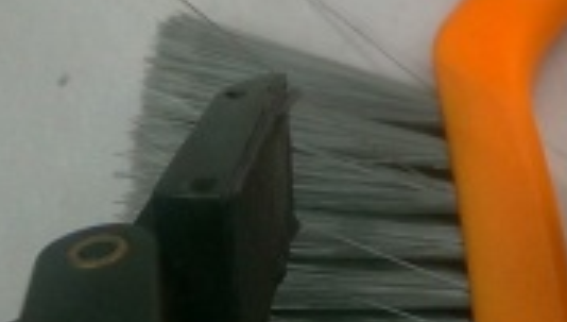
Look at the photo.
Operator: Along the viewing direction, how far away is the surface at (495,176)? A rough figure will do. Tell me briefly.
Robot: Along the camera's viewing axis, the surface at (495,176) is 109 millimeters out.
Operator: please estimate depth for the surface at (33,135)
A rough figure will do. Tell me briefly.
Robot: The estimated depth of the surface at (33,135) from the camera is 165 millimeters.
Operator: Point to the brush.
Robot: (523,186)
